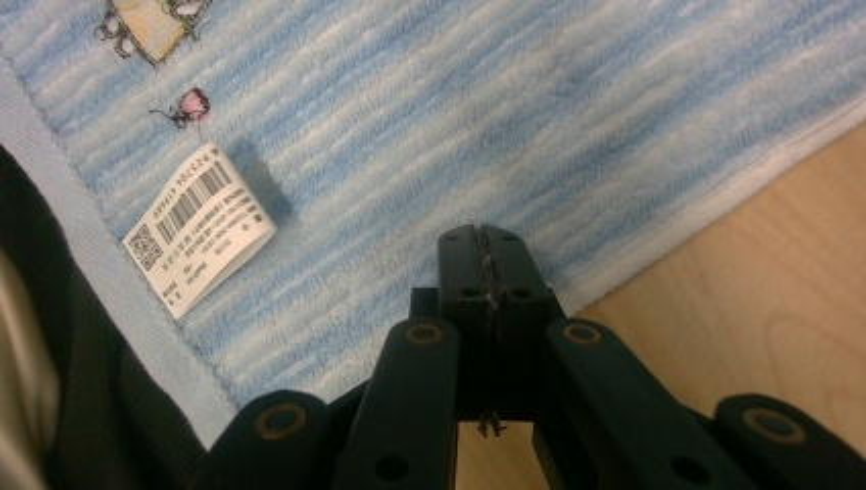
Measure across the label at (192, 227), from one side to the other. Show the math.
True size ≈ 3.4 cm
Edge pixels: (161, 191), (231, 272)
Apparent size = √((231 - 161)² + (272 - 191)²) = 107 px
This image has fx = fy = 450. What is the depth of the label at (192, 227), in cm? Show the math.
Distance = focal length · true size / apparent size = 450 · 3.4 / 107 = 14.3 cm
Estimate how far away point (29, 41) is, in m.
0.150
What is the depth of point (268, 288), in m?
0.142
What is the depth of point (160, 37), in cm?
14.4
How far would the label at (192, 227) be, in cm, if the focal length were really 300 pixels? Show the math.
Distance = focal length · true size / apparent size = 300 · 3.4 / 107 = 9.5 cm
